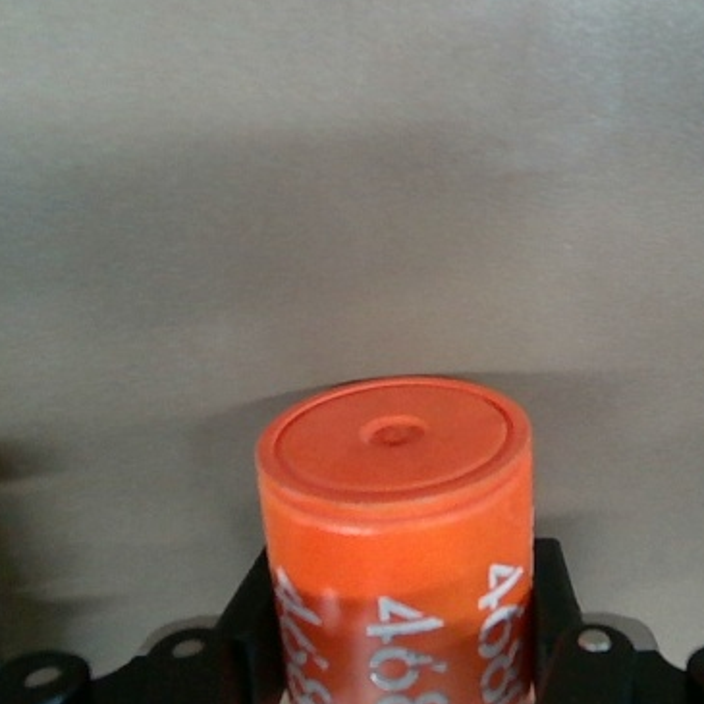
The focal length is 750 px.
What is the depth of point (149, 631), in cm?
15.8
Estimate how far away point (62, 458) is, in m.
0.145
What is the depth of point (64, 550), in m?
0.150
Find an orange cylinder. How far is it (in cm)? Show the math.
Position in the image: (392, 479)
Endpoints: (270, 564), (531, 564)
Span in the image = 531 - 270 = 261 px
True span ~ 4.3 cm
Depth = focal length * true span / span in the image = 750 * 4.3 / 261 = 12.4 cm
